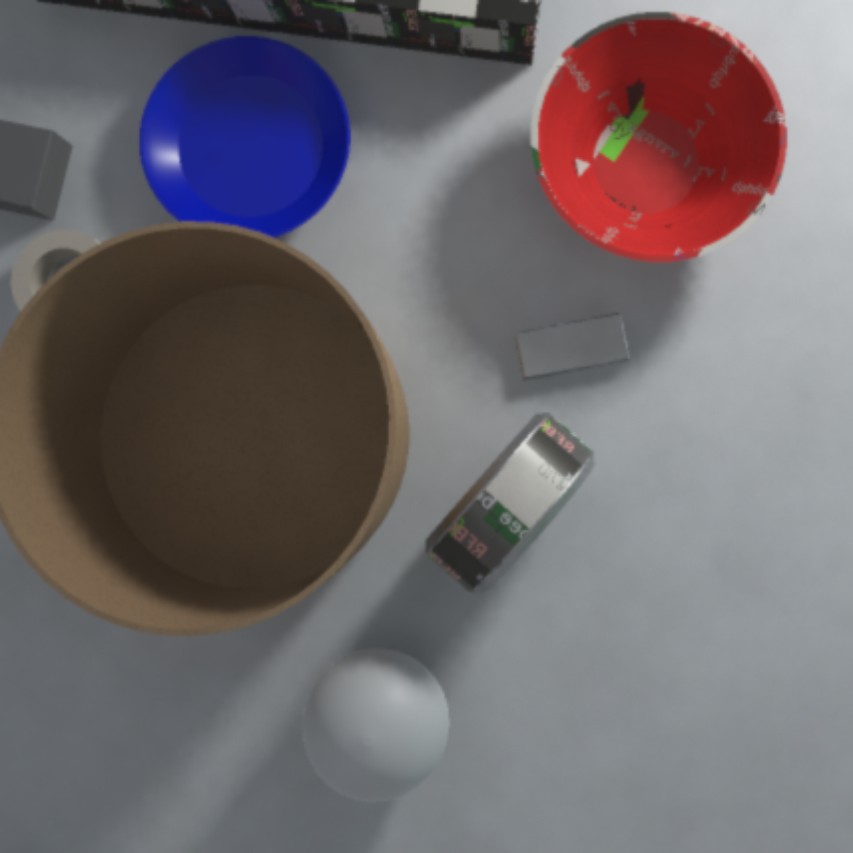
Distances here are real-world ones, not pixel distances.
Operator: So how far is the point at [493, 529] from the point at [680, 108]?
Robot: 238 mm.
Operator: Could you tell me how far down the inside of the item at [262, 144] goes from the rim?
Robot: 13 mm.
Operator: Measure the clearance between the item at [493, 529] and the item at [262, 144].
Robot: 146 mm.
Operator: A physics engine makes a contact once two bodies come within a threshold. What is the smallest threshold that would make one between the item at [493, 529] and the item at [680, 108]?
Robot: 79 mm.
